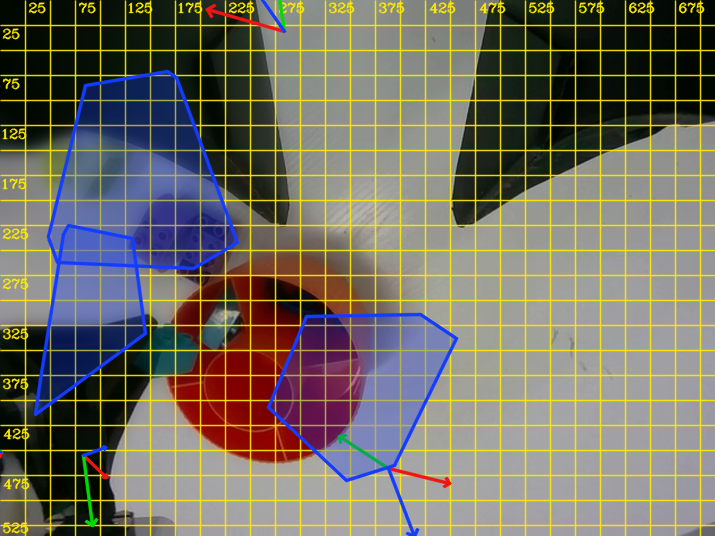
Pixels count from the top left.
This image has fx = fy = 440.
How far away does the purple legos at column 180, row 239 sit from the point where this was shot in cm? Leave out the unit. 36.9
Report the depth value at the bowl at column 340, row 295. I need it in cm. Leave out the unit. 32.2
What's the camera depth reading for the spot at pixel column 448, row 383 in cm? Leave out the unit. 39.3
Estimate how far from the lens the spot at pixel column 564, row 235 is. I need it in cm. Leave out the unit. 34.9
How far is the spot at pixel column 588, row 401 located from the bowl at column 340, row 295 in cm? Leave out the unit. 24.2
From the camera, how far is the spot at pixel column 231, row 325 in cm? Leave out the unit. 34.3
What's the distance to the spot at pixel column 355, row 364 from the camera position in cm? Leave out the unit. 37.6
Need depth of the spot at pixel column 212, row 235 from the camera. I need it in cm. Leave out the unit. 37.2
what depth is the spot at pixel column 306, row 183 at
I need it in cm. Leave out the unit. 36.7
